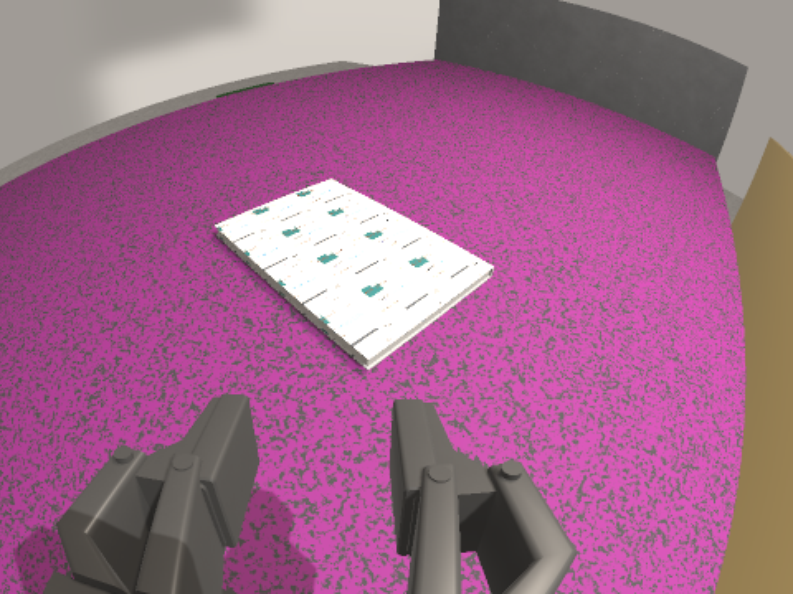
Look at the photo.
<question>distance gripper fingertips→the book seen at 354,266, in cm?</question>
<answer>About 21.9 centimeters</answer>
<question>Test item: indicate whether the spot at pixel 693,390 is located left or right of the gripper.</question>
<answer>Right</answer>
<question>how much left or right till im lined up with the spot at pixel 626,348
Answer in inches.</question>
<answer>8.5 inches to the right</answer>
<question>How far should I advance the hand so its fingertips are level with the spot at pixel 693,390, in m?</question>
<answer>About 0.108 meters</answer>
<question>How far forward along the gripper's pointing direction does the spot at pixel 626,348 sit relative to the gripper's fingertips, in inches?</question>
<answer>About 6.0 inches</answer>
